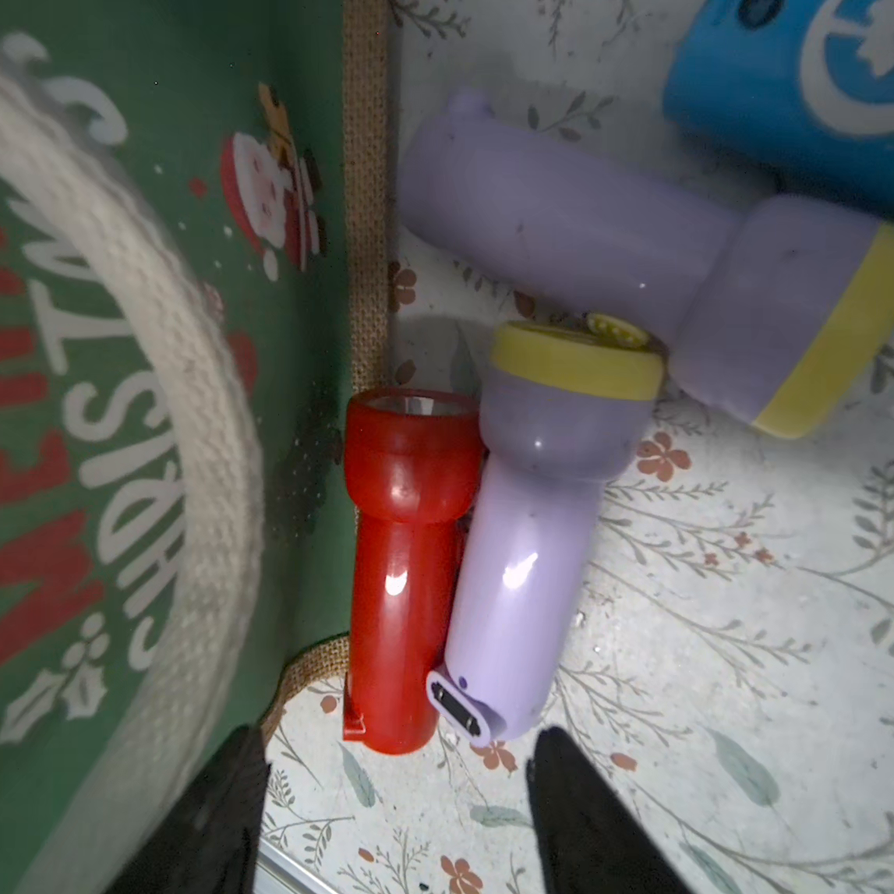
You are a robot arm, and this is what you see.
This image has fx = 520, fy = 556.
Operator: pointing at the red flashlight located at (x=414, y=450): required horizontal and vertical move
Robot: right: 0.1 inches; up: 0.9 inches
Operator: How far must you still advance to be level with the red flashlight located at (x=414, y=450)?
Robot: 2.9 inches
